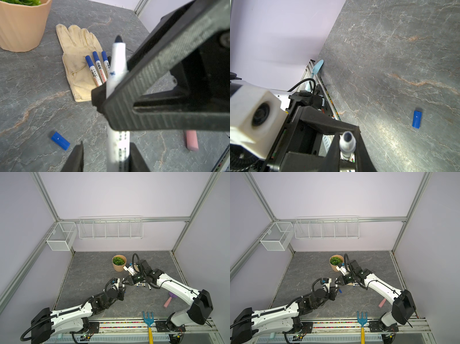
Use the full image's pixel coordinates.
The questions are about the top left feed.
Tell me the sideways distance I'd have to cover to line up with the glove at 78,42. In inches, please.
2.6 left
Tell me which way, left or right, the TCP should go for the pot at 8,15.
left
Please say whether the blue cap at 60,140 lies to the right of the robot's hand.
No.
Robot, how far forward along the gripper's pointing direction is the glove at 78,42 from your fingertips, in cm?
33.7
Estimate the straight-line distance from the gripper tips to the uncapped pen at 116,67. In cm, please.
6.1
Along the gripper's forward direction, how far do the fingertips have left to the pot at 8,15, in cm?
18.1
